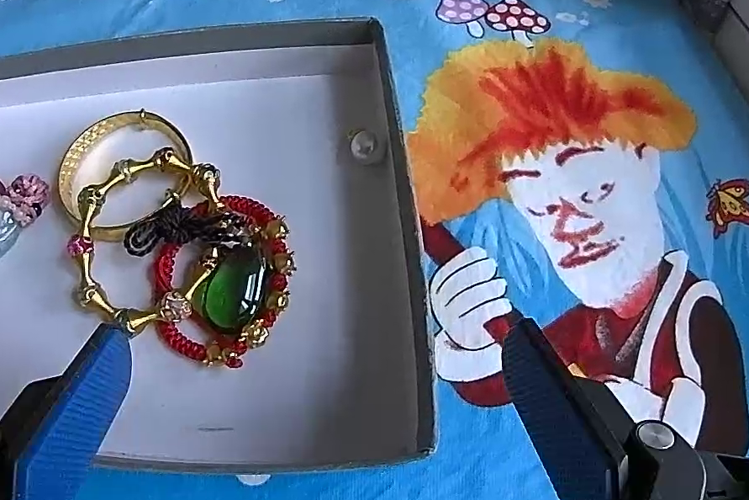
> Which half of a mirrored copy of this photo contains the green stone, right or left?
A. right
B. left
A.
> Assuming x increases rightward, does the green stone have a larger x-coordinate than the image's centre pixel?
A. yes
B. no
B.
